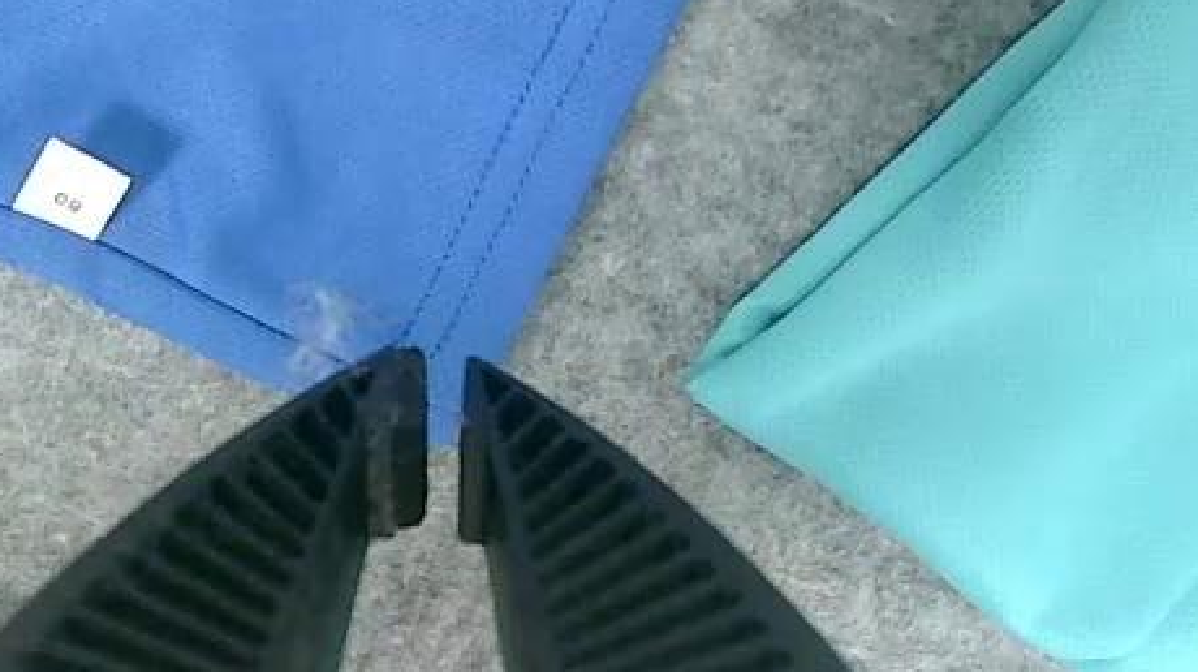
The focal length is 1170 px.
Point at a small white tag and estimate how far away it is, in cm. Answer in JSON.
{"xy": [74, 191], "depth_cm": 20.4}
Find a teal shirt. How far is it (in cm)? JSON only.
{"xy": [1040, 350], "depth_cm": 20.0}
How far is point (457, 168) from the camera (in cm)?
20.7
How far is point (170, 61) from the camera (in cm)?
19.9
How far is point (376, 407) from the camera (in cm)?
12.3
